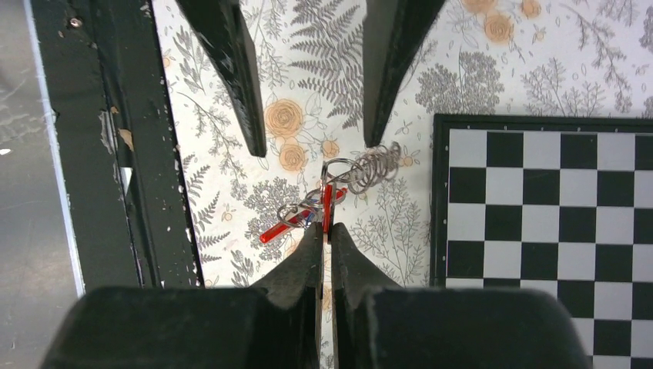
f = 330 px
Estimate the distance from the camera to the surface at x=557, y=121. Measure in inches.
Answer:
The surface at x=557, y=121 sits about 12.5 inches away.
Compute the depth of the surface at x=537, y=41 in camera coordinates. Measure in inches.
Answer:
It's 13.3 inches away.
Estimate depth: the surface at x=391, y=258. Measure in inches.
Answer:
I'd say 13.4 inches.
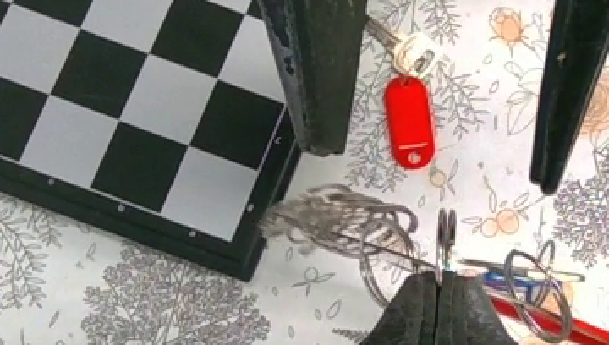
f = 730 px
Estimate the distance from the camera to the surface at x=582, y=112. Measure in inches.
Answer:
The surface at x=582, y=112 sits about 4.4 inches away.
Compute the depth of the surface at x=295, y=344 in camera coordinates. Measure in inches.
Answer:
It's 14.3 inches away.
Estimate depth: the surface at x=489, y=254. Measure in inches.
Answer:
I'd say 14.1 inches.
